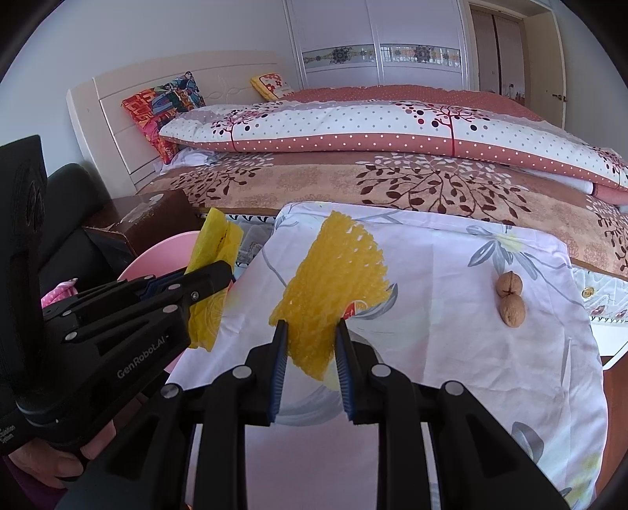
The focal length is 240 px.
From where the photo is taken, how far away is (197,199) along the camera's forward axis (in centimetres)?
56.8

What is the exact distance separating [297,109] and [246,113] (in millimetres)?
207

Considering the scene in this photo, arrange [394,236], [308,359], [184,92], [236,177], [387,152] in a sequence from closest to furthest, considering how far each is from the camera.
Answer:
[308,359] → [394,236] → [387,152] → [236,177] → [184,92]

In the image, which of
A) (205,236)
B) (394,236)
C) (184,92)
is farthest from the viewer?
(184,92)

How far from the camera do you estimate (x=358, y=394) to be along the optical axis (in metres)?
0.071

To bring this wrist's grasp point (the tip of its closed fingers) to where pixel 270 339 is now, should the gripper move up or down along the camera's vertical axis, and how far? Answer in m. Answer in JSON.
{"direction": "down", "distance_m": 0.041}

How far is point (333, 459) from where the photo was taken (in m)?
0.148

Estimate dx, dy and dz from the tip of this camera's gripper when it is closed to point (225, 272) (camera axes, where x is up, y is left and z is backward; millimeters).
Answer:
(33, 58, -23)

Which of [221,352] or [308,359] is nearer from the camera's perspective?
[308,359]

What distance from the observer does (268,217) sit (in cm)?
48.8

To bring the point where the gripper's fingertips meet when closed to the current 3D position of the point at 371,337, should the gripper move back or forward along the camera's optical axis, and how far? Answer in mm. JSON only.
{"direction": "forward", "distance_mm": 102}

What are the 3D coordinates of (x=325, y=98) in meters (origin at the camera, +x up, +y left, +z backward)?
(0.989, -0.077, -1.167)

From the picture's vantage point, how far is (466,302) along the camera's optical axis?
23.4 centimetres

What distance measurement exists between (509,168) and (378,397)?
2.180 ft

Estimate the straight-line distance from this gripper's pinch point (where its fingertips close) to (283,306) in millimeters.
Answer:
22

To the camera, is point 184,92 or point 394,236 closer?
point 394,236

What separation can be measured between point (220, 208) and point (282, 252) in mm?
263

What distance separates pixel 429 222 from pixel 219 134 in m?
0.666

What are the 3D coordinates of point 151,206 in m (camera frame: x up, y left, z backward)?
(0.132, 0.353, -0.434)

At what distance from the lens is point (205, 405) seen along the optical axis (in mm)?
65

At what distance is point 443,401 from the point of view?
0.198ft

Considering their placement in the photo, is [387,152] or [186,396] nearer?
[186,396]

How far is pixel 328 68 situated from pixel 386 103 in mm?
2207

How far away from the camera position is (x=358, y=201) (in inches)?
16.25

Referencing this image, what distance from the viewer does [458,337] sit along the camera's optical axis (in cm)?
20.8

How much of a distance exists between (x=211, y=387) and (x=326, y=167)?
524 millimetres

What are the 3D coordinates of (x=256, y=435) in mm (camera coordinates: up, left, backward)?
(-147, 48, -170)
